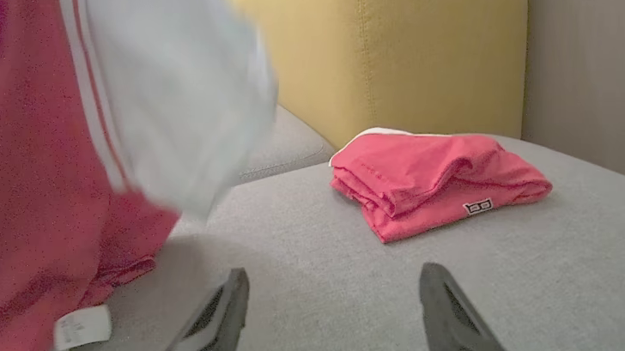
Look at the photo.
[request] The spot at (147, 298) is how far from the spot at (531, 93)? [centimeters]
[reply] 70.7 cm
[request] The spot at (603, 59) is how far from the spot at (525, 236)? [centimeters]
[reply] 45.2 cm
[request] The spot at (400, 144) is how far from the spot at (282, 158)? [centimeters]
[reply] 36.7 cm
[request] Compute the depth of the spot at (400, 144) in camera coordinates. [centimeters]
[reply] 39.0 cm
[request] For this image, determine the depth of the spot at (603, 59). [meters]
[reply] 0.617 m
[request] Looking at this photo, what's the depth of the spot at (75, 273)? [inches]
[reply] 10.4 in
